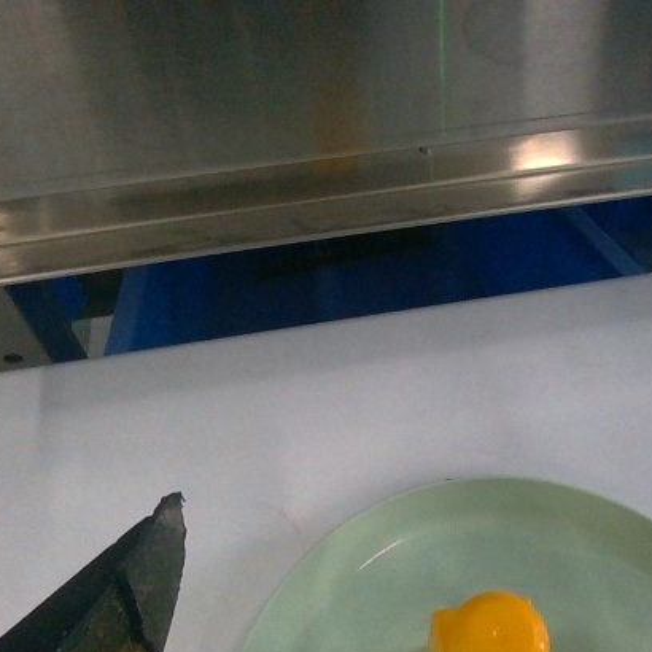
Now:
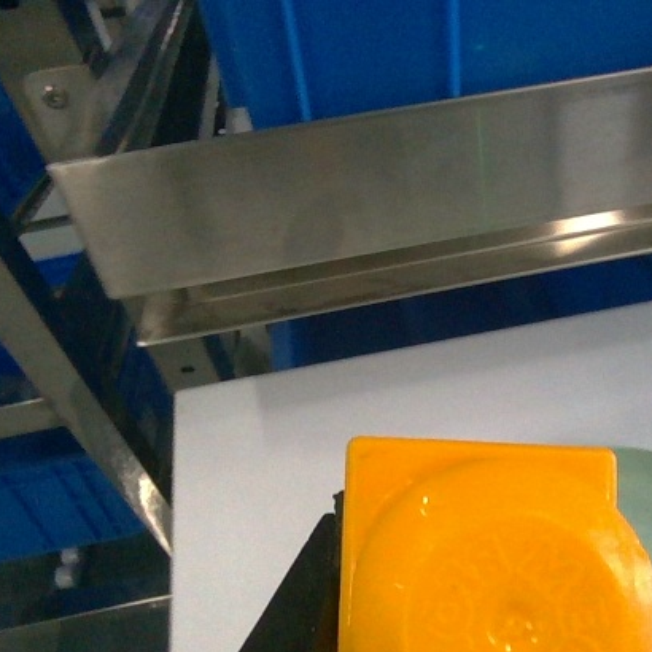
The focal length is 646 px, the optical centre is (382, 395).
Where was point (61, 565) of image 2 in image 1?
out of view
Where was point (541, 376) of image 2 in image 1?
[425, 375]
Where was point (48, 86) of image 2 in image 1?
out of view
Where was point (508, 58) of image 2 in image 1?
out of view
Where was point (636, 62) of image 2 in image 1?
out of view
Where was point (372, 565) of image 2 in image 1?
moved
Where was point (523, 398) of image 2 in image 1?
[398, 403]
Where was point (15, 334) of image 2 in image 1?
out of view
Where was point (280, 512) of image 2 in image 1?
[30, 559]
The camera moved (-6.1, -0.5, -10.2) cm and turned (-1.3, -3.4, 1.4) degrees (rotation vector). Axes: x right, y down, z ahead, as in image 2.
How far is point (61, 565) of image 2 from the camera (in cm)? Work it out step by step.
Same point in image 1: out of view, so can't triangulate
Estimated depth ~ 103.1 cm
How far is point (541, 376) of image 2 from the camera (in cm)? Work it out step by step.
Same point in image 1: (425, 375)
Lens distortion: small
With the camera's turn undone = (425, 375) rotated by (1.3, 3.4, -1.4) degrees = (463, 359)
Disparity in x = 463 - 541 = -78 px
Pixels from centre = 463 - 382 = 81 px
Depth = (focal length * move right - pixels from centre * move ahead) / disparity = (646 * (-6.1) - 81 * (-10.2)) / (-78) = (-3940.6 - (-826.2)) / (-78) = -3114.4 / (-78) = 39.9 cm
